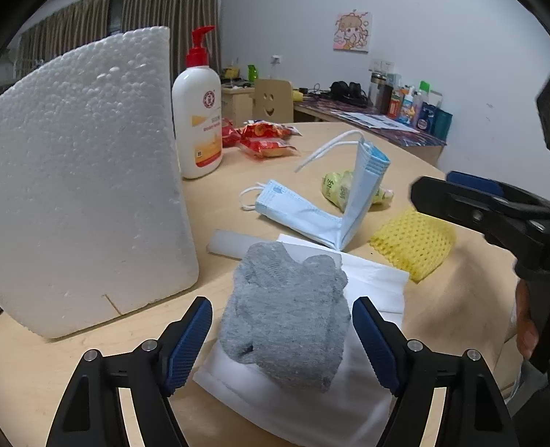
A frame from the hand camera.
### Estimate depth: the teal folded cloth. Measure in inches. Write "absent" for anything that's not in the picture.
absent

### Locate the pump lotion bottle and estimate the distance from the camera (inches). Write "absent" for anything that's not in the picture.
(197,109), 9.0 in

### Pixel (377,130): less than 10 in from camera?
Nope

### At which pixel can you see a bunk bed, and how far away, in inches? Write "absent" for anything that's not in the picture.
absent

### Tell me the distance between pixel (327,315) and pixel (305,334). Measure in inches.
My estimate is 0.6 in.

